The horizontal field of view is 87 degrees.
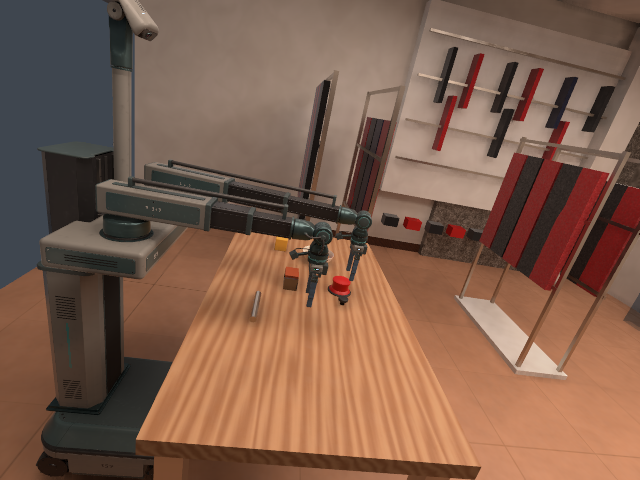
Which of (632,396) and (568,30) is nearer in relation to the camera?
(632,396)

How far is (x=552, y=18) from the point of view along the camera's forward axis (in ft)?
12.43

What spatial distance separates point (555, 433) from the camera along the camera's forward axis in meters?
2.12

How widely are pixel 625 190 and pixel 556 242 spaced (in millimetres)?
619

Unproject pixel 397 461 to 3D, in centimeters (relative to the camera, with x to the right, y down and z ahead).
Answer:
(19.1, 54.6, 83.4)

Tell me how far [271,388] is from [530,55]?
14.353 feet

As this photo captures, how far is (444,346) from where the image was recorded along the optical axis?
2.76m

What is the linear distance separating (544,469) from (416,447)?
1.57m

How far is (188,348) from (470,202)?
13.552 ft

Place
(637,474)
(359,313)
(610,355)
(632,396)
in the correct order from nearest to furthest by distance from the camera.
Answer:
(359,313)
(637,474)
(632,396)
(610,355)

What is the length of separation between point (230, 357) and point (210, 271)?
2.23 metres

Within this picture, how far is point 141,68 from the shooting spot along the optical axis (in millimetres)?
3722

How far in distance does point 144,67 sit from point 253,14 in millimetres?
1327

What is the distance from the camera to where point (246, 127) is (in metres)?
4.01

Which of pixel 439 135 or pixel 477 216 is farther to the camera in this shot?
pixel 477 216

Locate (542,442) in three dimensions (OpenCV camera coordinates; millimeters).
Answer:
(1338, 1218, 2034)

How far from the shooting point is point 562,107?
3842 millimetres

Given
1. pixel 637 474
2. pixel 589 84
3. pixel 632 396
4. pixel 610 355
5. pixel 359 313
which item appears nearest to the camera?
pixel 359 313

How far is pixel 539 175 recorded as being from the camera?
2653 millimetres

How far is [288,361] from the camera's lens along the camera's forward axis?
3.527 feet

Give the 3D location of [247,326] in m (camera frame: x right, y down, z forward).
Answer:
(-0.256, 0.306, 1.197)

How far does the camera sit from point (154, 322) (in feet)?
7.69
